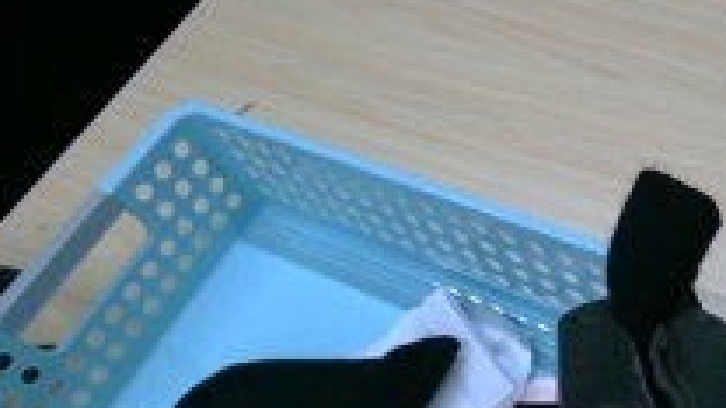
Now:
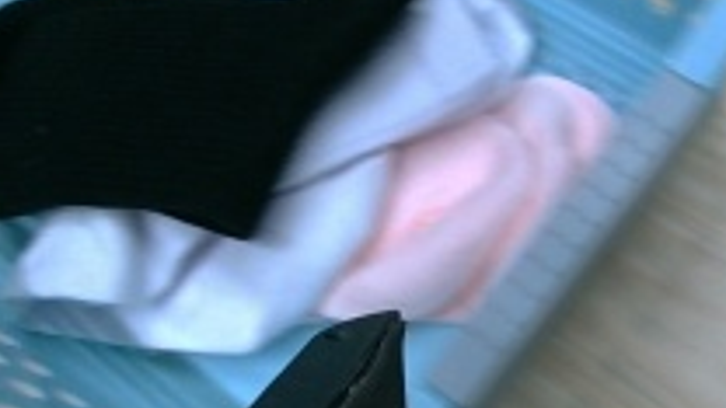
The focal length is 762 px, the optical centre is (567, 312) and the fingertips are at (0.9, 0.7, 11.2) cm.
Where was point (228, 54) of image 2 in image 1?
[349, 407]
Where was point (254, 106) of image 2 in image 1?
out of view
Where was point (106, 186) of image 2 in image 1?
out of view
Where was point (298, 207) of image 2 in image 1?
out of view
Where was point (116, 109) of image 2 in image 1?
out of view
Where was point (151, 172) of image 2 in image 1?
out of view
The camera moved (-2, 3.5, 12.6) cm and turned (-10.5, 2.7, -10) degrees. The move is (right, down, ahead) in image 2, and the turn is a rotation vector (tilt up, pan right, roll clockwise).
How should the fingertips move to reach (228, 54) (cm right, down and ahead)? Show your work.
In image 1: (349, 407)
Lens distortion: small
With the camera's turn undone = (349, 407) rotated by (10.5, -2.7, 10) degrees = (309, 225)
Parallax in y = 225 - 54 = 171 px
Pixels from centre = 225 - 312 = -87 px
Depth = (focal length * move down - pixels from centre * move ahead) / parallax = (762 * 3.5 - (-87) * 12.6) / 171 = (2667 - (-1096.2)) / 171 = 3763.2 / 171 = 22.0 cm
Right of the camera ~ -9.9 cm
Down from the camera ~ -7.6 cm
From the fingertips = (right, down, depth) - fingertips = (-9.9, -7.6, 22.0) - (0.9, 0.7, 11.2) = (-10.8, -8.3, 10.8) cm
Would the fingertips close on that exact spot? no
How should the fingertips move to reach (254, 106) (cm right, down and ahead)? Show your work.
In image 1: out of view, so can't triangulate
Depth ~ 20.8 cm
Right of the camera = (x - centre x) * depth / focal length = (254 - 567) * 20.8 / 762 = -8.5 cm
Down from the camera = (y - centre y) * depth / focal length = (106 - 312) * 20.8 / 762 = -5.6 cm
From the fingertips = (right, down, depth) - fingertips = (-8.5, -5.6, 20.8) - (0.9, 0.7, 11.2) = (-9.4, -6.3, 9.6) cm
Would the fingertips close on that exact spot? no
